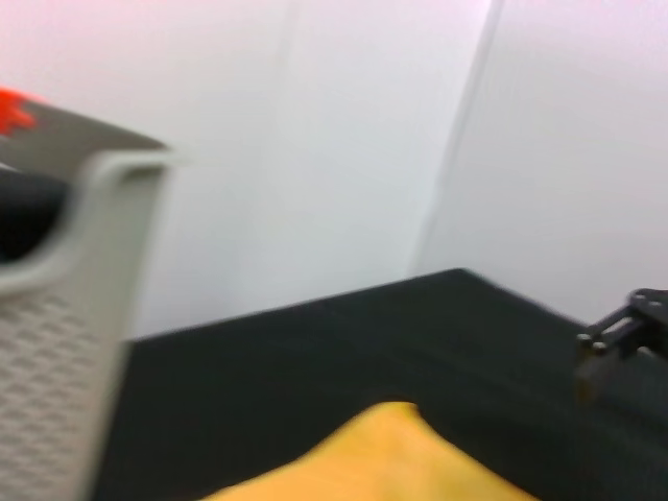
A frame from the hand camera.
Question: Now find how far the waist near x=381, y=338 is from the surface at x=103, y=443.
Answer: Not in the image

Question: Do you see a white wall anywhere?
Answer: Yes

